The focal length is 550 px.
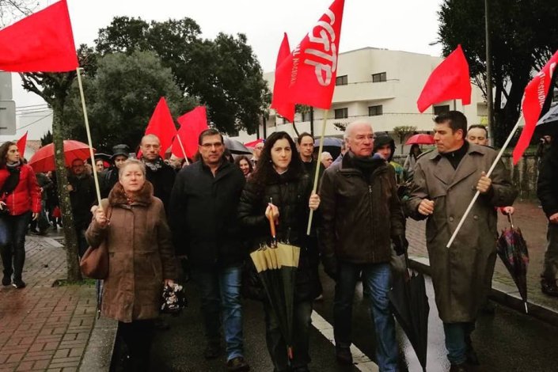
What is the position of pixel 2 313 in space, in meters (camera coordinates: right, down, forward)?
(-3.12, 1.43, 6.17)

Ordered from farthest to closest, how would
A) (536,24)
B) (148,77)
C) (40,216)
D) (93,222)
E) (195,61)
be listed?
(195,61) → (148,77) → (536,24) → (40,216) → (93,222)

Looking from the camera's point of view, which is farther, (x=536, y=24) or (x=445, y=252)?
(x=536, y=24)

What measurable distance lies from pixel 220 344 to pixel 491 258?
2556 mm

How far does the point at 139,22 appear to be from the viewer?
45.7m

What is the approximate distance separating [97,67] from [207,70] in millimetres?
9036

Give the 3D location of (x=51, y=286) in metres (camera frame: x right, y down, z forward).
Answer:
(-3.12, 1.38, 7.47)

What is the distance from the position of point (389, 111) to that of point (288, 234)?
49803mm

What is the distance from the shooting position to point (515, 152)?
4535 millimetres

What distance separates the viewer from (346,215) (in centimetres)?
436

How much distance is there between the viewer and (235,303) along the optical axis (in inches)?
185

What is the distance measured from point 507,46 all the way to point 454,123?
71.9 ft

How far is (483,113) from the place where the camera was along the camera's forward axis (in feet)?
190

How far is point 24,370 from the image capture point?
4.39 m

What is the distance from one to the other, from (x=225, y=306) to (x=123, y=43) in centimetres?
4509

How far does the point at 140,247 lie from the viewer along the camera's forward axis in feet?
13.4

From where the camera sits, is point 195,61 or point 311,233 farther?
point 195,61

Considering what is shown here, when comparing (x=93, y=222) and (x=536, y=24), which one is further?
(x=536, y=24)

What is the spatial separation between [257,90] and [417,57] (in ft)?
56.4

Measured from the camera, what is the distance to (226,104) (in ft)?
147

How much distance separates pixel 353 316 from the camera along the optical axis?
6.15m

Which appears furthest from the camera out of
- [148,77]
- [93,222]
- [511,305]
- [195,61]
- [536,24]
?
[195,61]

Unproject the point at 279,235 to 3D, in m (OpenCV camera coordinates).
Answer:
(0.01, 0.38, 4.22)
